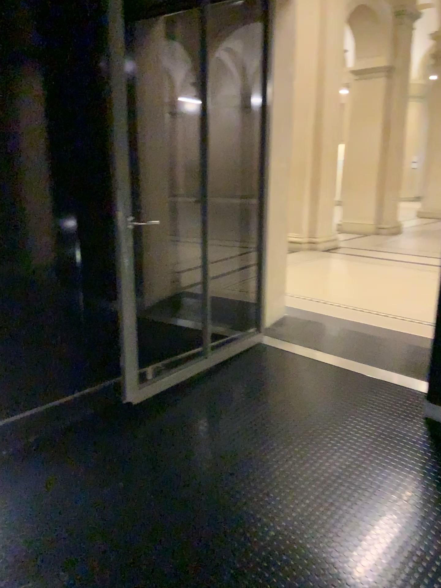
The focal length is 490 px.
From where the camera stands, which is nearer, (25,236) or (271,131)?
(25,236)

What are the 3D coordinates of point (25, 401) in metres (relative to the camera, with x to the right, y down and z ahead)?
(-1.02, 0.60, 2.58)

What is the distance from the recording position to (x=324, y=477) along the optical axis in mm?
2236

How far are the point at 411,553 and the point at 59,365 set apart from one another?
1.91 meters

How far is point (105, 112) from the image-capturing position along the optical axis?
2.63 metres

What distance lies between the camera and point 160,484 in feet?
7.33

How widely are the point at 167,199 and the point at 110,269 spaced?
61 cm

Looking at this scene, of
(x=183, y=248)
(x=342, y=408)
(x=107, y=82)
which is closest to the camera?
(x=107, y=82)

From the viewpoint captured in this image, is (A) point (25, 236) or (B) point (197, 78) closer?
(A) point (25, 236)

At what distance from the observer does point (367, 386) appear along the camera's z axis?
3.06 metres

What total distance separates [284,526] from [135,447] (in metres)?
0.89

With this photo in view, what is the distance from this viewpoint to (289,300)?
16.1 ft

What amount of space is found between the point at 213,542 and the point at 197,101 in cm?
234

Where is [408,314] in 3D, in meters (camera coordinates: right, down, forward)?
(1.73, 0.25, 4.47)

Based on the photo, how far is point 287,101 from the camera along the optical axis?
3932 millimetres

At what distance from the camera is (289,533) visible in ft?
6.34

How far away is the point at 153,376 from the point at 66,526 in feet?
3.63

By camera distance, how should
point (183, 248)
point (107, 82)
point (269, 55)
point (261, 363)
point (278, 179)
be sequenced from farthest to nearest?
point (278, 179)
point (269, 55)
point (261, 363)
point (183, 248)
point (107, 82)

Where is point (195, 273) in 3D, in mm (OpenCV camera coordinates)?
(-158, -92, 3178)

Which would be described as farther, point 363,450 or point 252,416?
point 252,416

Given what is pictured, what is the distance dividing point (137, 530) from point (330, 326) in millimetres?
2612

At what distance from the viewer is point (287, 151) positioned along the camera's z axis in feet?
13.4

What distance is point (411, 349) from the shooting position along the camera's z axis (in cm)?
357
